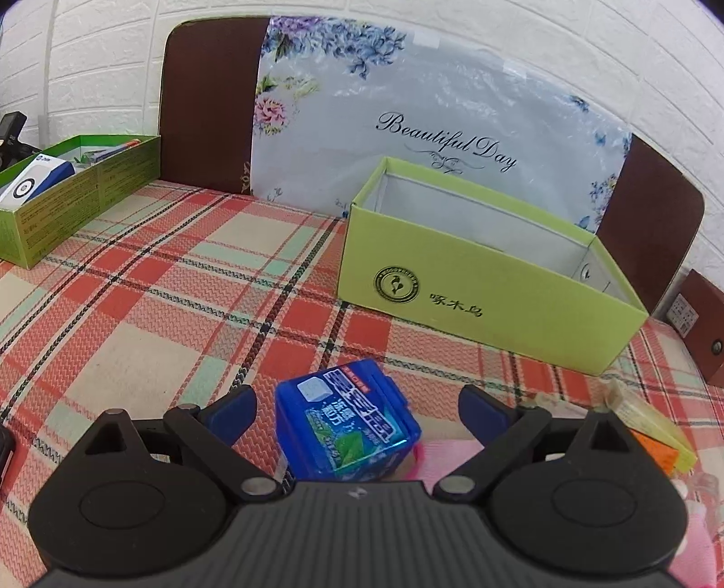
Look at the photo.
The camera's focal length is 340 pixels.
What distance separates the point at (431, 148) from the point at (382, 194) (cm)? Leave out the unit.
8.5
What distance separates the point at (264, 438) from the point at (89, 437) (cm)? Leave out the unit.
12.6
What distance separates the point at (447, 220) from the point at (221, 307) (cm)? Leave out the unit.
26.8
